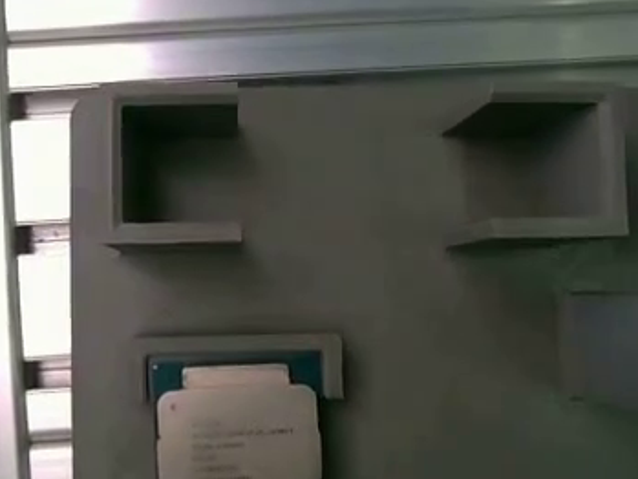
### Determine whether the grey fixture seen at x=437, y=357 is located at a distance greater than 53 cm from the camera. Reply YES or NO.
NO.

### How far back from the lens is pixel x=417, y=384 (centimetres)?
Roughly 21.4 cm.

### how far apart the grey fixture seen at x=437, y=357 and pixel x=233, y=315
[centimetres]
Roughly 6.1 cm.

